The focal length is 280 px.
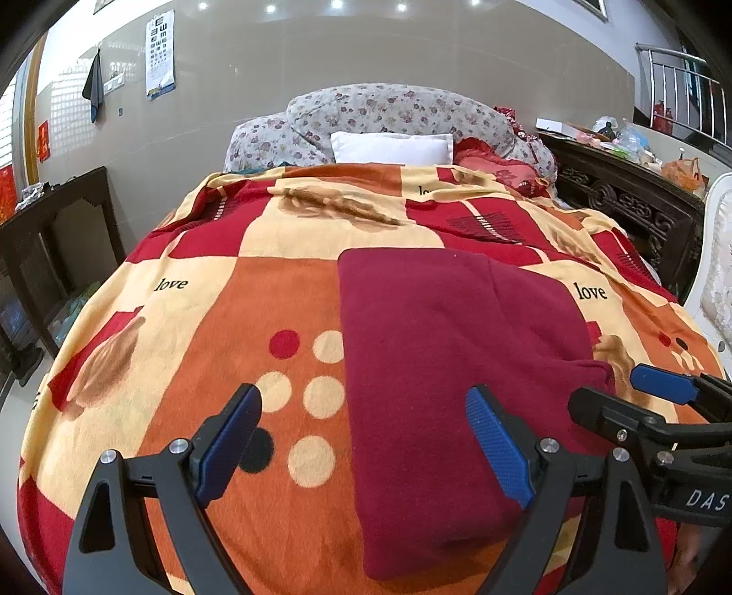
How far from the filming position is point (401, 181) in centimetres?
55.6

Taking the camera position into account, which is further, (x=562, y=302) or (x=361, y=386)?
(x=562, y=302)

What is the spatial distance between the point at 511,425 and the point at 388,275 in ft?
0.516

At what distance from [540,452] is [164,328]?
296mm

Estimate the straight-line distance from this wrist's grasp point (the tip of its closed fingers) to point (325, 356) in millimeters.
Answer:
109

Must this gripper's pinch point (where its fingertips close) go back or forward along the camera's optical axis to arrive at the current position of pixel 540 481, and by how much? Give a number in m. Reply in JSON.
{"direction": "back", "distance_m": 0.077}

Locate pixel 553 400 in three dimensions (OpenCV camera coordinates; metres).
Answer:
(0.106, 0.052, 0.125)

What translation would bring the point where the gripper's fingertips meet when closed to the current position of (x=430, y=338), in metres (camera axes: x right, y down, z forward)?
(0.039, -0.017, 0.032)

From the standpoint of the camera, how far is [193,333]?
231 millimetres

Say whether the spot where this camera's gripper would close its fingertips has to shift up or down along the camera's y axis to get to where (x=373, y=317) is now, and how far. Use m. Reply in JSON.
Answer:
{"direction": "up", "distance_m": 0.029}

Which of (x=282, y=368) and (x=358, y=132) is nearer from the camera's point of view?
(x=282, y=368)

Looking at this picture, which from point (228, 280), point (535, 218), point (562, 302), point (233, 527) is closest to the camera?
point (233, 527)

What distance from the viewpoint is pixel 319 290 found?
291 mm

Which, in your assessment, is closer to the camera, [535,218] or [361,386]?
[361,386]

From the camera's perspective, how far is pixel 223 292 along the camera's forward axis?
0.278m

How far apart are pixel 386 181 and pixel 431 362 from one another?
0.500 meters

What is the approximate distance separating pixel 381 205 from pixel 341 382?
1.155 ft

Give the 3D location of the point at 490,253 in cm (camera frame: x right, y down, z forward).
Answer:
(16.1, -6.9, 32.8)

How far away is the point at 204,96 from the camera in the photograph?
2.855 ft

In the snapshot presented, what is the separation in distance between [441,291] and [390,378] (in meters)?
0.077

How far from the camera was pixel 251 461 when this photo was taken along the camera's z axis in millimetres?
160

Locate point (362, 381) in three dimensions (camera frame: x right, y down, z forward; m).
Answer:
(-0.001, 0.042, 0.158)

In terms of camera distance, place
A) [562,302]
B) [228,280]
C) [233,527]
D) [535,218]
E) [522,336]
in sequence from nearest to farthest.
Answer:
[233,527]
[522,336]
[562,302]
[228,280]
[535,218]

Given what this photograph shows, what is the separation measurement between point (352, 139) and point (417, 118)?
0.262 meters

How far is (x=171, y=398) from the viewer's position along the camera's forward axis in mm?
179

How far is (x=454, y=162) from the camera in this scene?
0.861 metres

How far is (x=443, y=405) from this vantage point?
0.132 meters
